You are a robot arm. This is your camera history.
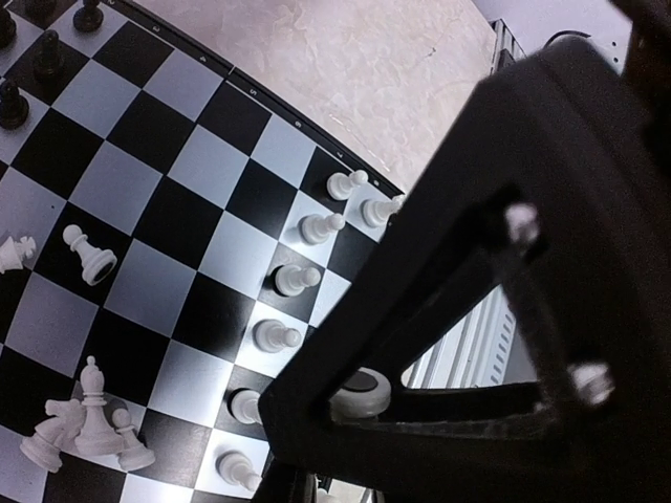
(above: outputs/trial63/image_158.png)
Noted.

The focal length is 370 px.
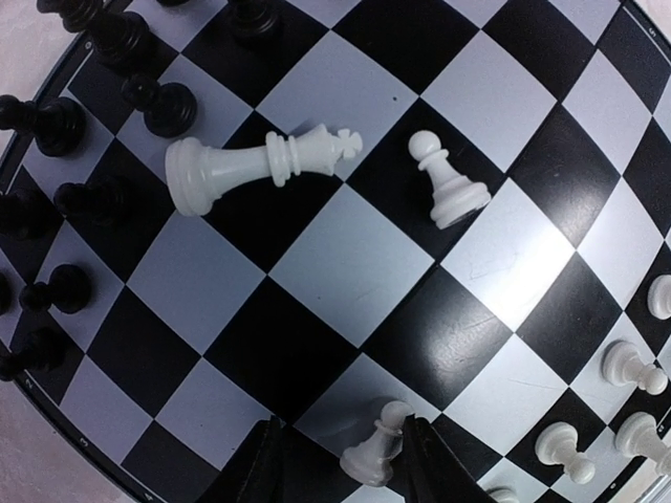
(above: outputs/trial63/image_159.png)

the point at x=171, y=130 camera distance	9.0 centimetres
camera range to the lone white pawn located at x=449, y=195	8.3 centimetres
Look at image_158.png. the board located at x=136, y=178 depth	14.1 centimetres
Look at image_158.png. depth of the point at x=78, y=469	10.5 centimetres
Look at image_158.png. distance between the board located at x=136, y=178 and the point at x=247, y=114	6.8 centimetres
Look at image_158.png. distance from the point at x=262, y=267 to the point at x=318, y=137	8.4 centimetres
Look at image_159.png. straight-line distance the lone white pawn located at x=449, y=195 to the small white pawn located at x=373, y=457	7.2 centimetres
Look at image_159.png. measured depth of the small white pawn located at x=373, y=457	9.2 centimetres
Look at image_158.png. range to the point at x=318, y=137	20.7 centimetres
